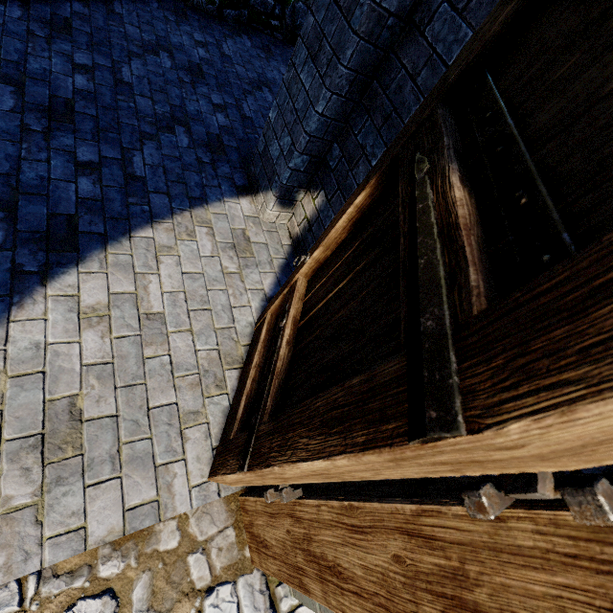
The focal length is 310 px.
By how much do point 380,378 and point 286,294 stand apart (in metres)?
1.48

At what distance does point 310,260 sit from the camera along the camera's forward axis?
76.1 inches

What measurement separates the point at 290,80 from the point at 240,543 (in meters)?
3.73

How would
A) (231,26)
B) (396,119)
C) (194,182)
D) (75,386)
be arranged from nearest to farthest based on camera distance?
(75,386) → (396,119) → (194,182) → (231,26)

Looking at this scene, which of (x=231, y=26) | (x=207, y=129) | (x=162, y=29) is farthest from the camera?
(x=231, y=26)

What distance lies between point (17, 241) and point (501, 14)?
3061 millimetres

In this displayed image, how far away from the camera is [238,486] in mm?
2012

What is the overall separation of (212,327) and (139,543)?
4.89 ft

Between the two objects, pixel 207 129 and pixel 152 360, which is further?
pixel 207 129

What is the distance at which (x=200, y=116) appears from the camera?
153 inches

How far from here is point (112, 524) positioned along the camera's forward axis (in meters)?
1.79

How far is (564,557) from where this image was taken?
56 centimetres

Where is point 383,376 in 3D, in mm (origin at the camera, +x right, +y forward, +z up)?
(191, 758, -174)

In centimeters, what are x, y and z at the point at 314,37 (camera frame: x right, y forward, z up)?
(7, 246, 216)

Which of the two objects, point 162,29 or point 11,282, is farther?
point 162,29

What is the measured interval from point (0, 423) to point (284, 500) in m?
1.73

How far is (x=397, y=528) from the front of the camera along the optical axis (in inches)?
35.6

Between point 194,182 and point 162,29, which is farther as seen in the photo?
point 162,29

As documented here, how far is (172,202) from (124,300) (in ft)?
3.91

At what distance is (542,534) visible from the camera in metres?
0.59

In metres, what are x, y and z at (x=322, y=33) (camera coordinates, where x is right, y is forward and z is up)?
(0.12, 2.38, 2.12)

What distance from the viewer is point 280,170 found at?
307 centimetres

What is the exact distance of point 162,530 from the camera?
1896 mm
